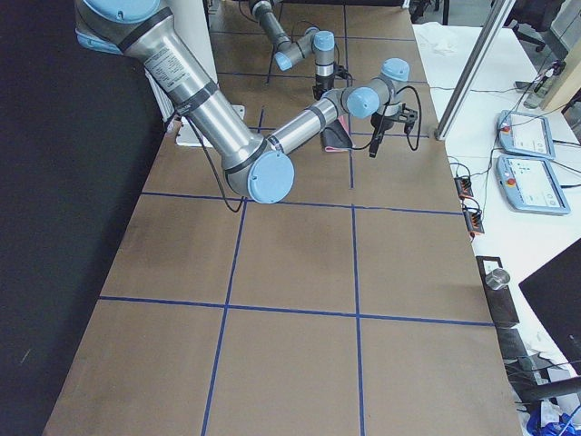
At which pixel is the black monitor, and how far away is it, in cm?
(553, 292), 88.2 cm
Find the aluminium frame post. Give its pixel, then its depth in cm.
(498, 17), 101.9 cm
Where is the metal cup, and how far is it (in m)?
(495, 280), 1.079 m
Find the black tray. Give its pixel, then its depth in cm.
(500, 302), 106.9 cm
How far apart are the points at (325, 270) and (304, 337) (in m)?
0.22
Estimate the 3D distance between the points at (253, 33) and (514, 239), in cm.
171.4
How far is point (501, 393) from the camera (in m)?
0.89
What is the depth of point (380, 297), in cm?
104.0
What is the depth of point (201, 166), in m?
1.35
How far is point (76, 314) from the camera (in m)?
1.10
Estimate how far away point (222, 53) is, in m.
1.84
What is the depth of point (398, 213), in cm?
122.2
